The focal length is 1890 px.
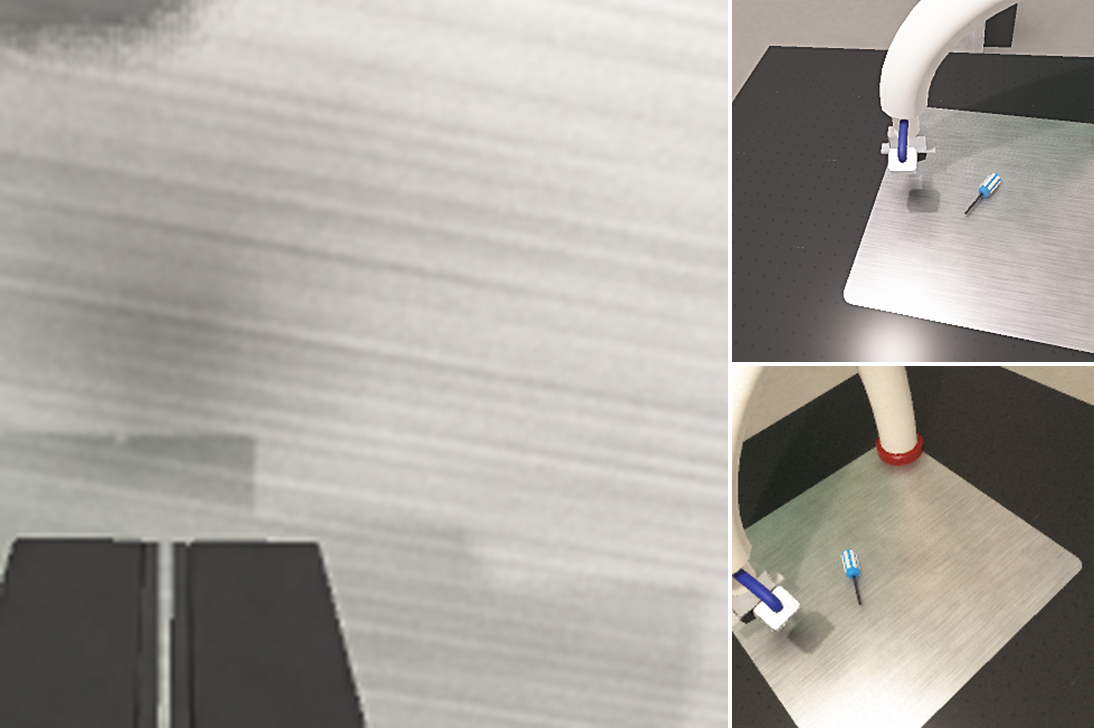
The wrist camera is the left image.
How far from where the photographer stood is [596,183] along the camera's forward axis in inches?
4.96

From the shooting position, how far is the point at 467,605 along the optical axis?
0.140 metres

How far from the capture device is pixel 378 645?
0.142 meters

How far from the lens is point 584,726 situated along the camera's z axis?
5.77 inches

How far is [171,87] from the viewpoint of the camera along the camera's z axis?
12.0 centimetres

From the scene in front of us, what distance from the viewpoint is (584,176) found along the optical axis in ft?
0.412

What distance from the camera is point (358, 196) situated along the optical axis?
4.91 inches

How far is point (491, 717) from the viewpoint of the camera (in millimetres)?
146
